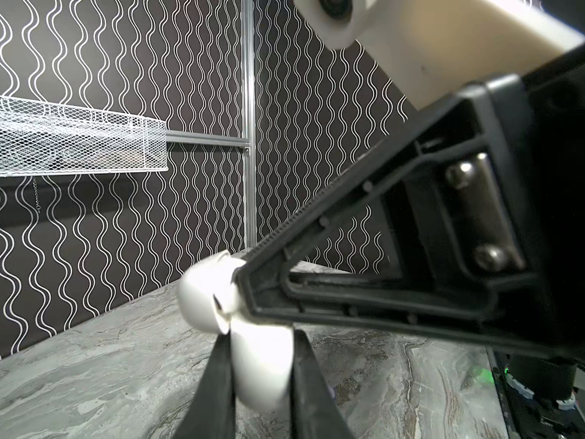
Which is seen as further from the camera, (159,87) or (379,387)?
(159,87)

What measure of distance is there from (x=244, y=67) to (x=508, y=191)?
1.019 m

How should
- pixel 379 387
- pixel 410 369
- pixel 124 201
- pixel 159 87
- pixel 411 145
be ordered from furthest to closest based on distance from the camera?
pixel 159 87 → pixel 124 201 → pixel 410 369 → pixel 379 387 → pixel 411 145

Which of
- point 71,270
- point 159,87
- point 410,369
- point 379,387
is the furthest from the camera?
point 159,87

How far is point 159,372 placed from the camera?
39.8cm

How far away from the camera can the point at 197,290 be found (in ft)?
0.247

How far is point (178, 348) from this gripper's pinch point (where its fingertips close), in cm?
44.7

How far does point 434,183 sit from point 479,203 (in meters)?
0.011

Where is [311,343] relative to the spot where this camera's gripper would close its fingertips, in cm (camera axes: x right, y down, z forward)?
(4.5, 17.5, 39.4)

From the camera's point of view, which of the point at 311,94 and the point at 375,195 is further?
the point at 311,94

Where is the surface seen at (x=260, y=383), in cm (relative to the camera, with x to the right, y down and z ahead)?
(-1.0, 4.2, 7.0)

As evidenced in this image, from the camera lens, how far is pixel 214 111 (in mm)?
811

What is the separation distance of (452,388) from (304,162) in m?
0.651

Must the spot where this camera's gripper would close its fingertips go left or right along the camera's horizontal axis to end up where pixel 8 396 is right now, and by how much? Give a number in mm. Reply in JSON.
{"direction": "left", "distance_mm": 412}

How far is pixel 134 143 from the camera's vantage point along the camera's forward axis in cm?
46.2

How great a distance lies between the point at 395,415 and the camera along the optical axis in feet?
1.211

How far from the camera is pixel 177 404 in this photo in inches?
13.77

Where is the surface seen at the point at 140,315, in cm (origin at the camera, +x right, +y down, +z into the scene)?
(-34.7, 20.4, 53.4)

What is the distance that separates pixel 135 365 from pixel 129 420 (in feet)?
0.324

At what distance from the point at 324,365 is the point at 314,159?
0.589 meters

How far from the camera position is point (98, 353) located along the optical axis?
1.381 feet

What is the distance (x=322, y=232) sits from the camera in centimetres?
7.5

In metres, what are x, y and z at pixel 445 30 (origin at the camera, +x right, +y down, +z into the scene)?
(0.049, -0.057, 0.083)

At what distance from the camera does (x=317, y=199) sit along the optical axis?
0.253 ft

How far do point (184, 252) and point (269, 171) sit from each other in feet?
1.393

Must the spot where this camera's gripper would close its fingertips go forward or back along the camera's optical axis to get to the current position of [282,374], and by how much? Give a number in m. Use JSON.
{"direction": "back", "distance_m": 0.023}
